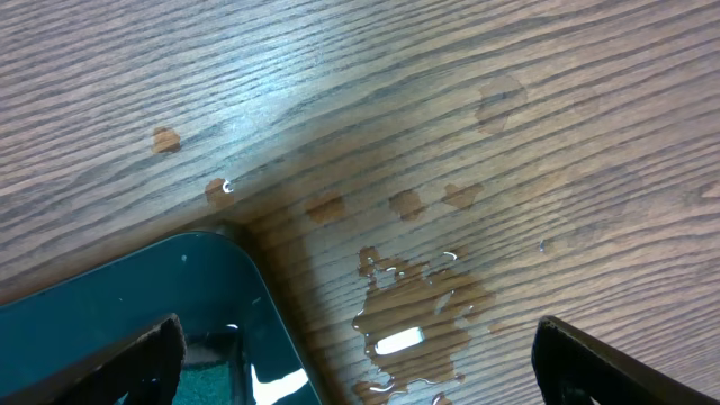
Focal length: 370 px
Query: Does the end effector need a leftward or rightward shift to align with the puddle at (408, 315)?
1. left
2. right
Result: 2
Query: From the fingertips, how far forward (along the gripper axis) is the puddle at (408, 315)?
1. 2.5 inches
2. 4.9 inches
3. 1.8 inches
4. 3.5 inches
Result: 4
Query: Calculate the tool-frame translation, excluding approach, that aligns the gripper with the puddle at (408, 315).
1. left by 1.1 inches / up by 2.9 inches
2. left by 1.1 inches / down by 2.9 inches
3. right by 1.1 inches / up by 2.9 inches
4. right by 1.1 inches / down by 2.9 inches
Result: 4
